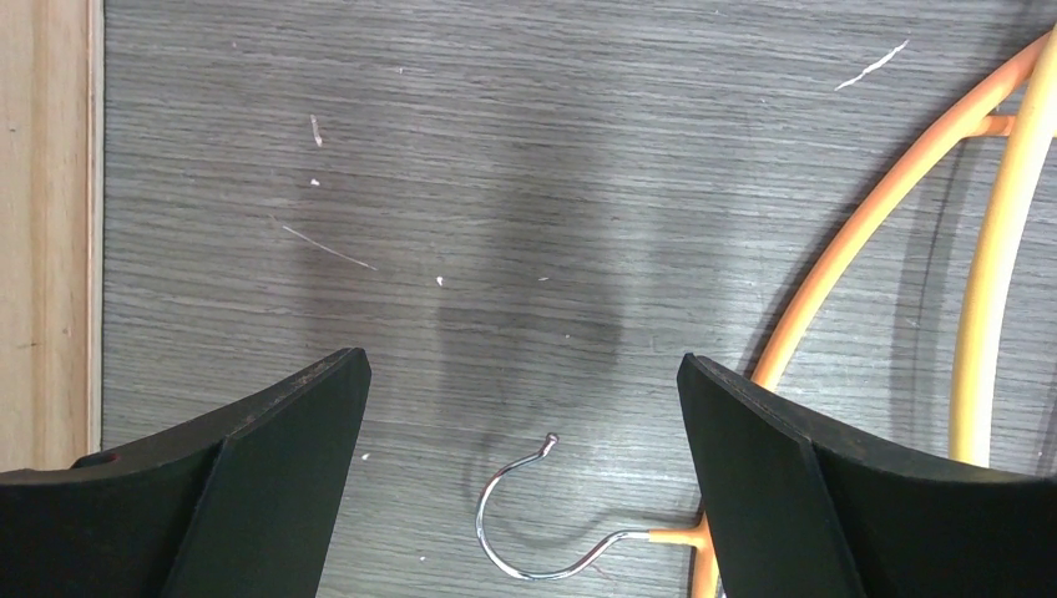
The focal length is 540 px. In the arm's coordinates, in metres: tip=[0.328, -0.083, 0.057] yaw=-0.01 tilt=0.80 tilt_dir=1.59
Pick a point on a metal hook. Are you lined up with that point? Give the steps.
Metal hook: at (628, 535)
Spot straight below the gripper: (525, 343)
Error right in the image ≈ 0.038 m
Error up in the image ≈ -0.071 m
Image right, in the arm's axes = (cos(yaw), sin(yaw)) = (cos(-0.01), sin(-0.01)) = (1.000, -0.010)
Image up, in the arm's axes = (-sin(yaw), cos(yaw)) = (0.010, 1.000)
Move = error right × image right + error up × image up = 0.038 × (1.000, -0.010) + (-0.071) × (0.010, 1.000) = (0.037, -0.071) m
Goal = tip + move = (0.328, -0.083) + (0.037, -0.071) = (0.365, -0.154) m
Distance to move = √(0.037² + (-0.071)²) = 0.080 m
Lined up (within 0.02 m)? 0.080 ≥ 0.02, so no
